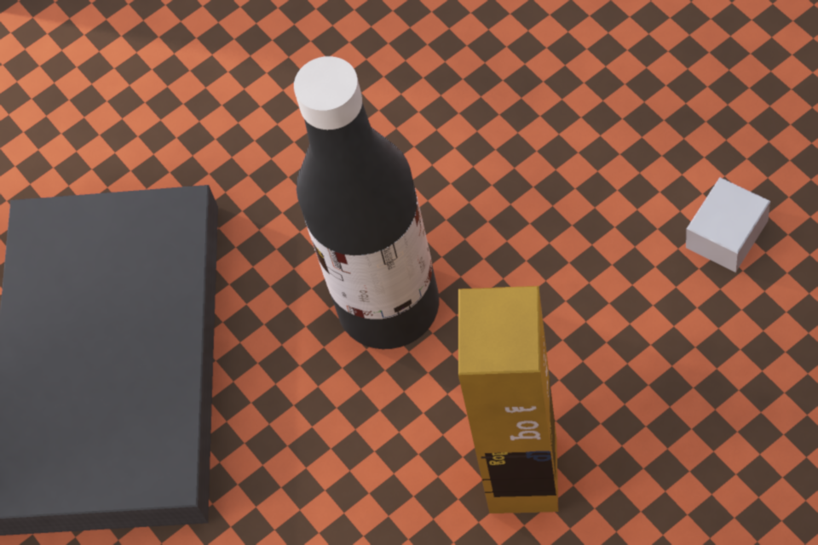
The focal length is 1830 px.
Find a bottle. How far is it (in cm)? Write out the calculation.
Pixel: (362, 213)
Endpoints: (305, 220), (413, 184)
Size in the image = sqrt((413 - 305)^2 + (220 - 184)^2) = 114 px
Physical size: about 5.8 cm
Distance from the camera = focal length * physical size / size in the image = 1830 * 5.8 / 114 = 93.1 cm
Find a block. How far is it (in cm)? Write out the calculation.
Pixel: (728, 224)
Endpoints: (706, 257), (748, 191)
Size in the image = sqrt((748 - 706)^2 + (257 - 191)^2) = 78 px
Physical size: about 4.4 cm
Distance from the camera = focal length * physical size / size in the image = 1830 * 4.4 / 78 = 103.2 cm
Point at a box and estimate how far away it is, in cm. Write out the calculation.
Pixel: (107, 360)
Endpoints: (109, 192), (109, 528)
Size in the image = 528 - 192 = 336 px
Physical size: about 20.3 cm
Distance from the camera = focal length * physical size / size in the image = 1830 * 20.3 / 336 = 110.6 cm
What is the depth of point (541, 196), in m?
1.08
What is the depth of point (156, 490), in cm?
98.9
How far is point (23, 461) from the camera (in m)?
1.01
